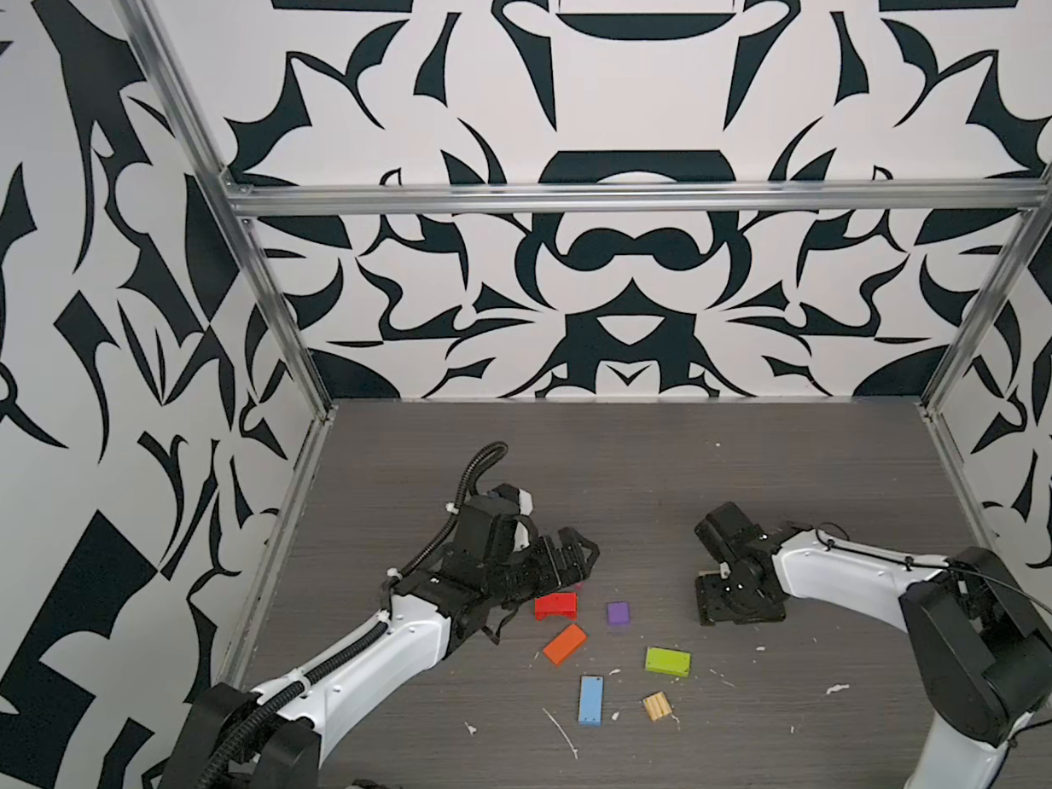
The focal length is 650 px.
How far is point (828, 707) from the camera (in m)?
0.87
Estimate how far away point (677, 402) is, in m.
1.26
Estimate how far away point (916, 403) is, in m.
1.26
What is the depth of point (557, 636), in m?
0.93
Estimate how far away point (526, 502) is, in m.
0.83
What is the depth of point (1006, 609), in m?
0.51
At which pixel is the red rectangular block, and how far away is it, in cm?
(563, 603), 93.7 cm
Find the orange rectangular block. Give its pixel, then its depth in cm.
(571, 638), 92.7 cm
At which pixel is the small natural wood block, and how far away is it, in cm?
(657, 704), 86.0 cm
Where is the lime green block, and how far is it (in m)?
(659, 660), 0.901 m
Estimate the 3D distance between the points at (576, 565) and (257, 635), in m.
0.54
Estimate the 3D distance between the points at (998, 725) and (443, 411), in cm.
102.7
